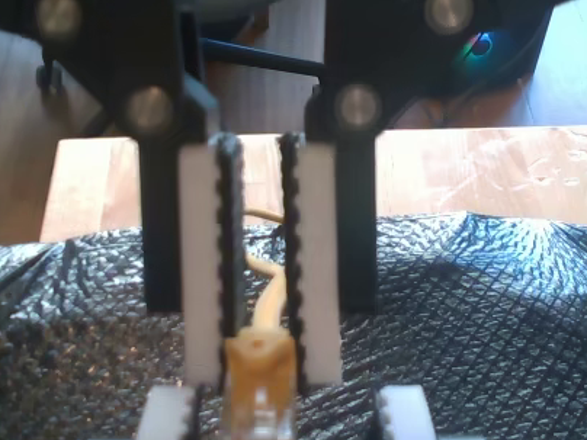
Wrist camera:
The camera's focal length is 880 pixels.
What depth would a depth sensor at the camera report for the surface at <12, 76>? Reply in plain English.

In this image, the depth of the surface at <12, 76> is roughly 6.5 ft.

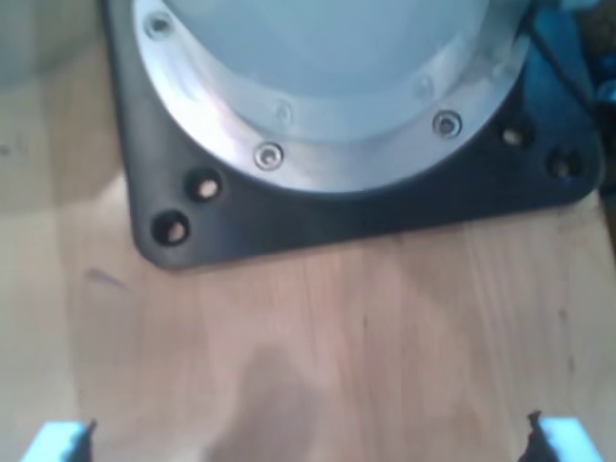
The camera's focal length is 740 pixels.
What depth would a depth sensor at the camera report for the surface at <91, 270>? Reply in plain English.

In this image, the depth of the surface at <91, 270> is roughly 0.8 ft.

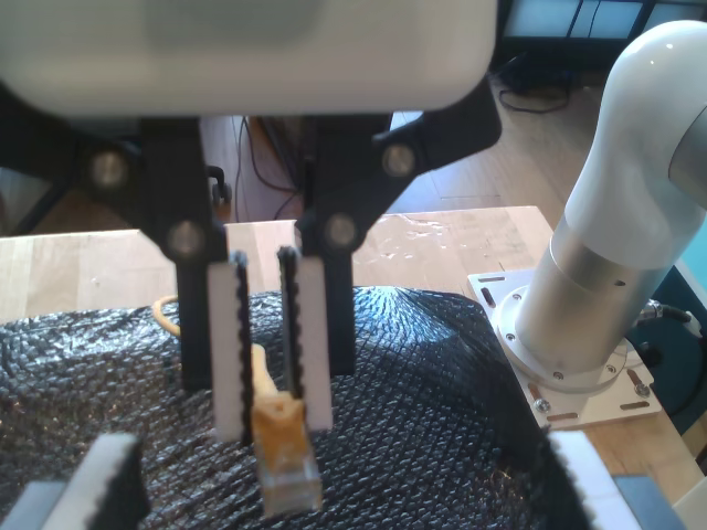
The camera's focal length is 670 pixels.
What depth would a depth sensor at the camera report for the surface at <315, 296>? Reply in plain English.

In this image, the depth of the surface at <315, 296> is roughly 0.5 ft.

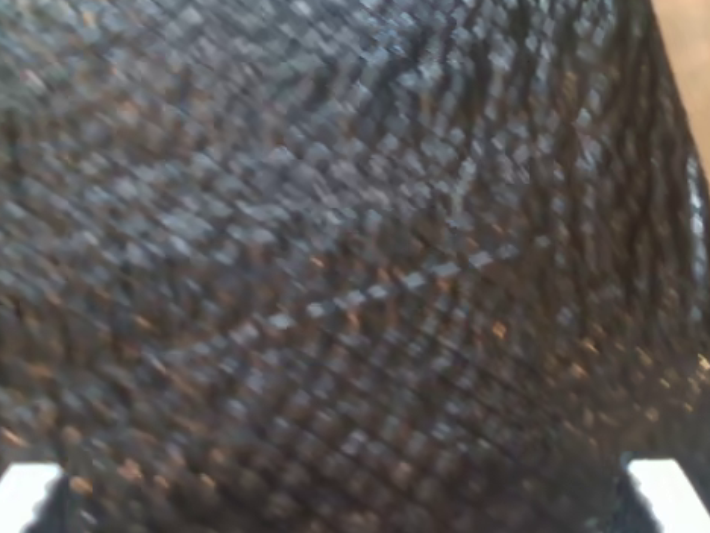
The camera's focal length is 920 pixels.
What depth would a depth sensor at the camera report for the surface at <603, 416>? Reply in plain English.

In this image, the depth of the surface at <603, 416> is roughly 0.9 ft.

